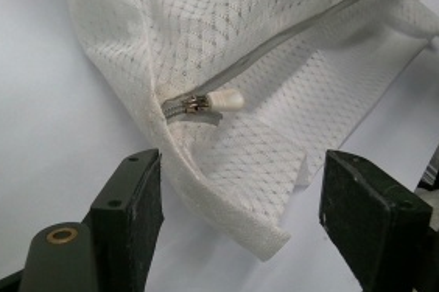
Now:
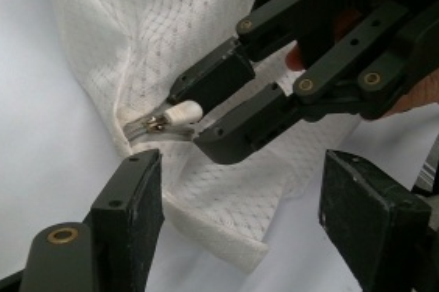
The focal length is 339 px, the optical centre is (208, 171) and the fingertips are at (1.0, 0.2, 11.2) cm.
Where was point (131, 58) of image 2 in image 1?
[150, 34]
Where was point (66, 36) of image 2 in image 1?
[75, 6]
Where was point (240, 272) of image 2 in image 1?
[258, 259]
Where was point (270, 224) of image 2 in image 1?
[283, 211]
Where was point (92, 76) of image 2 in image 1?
[100, 50]
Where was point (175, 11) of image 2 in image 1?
out of view
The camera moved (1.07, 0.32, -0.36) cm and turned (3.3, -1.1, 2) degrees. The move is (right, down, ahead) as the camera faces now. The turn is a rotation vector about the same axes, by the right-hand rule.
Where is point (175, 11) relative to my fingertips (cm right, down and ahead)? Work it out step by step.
Match in image 1: out of view, so can't triangulate
Depth by eye ≈ 19.4 cm
Right of the camera = (x - centre x) * depth / focal length = (175 - 208) * 19.4 / 339 = -1.9 cm
Down from the camera = (y - centre y) * depth / focal length = (11 - 171) * 19.4 / 339 = -9.2 cm
From the fingertips = (right, down, depth) - fingertips = (-1.9, -9.2, 19.4) - (1.0, 0.2, 11.2) = (-2.9, -9.4, 8.2) cm
If I closed now, would that point be between the fingertips? no
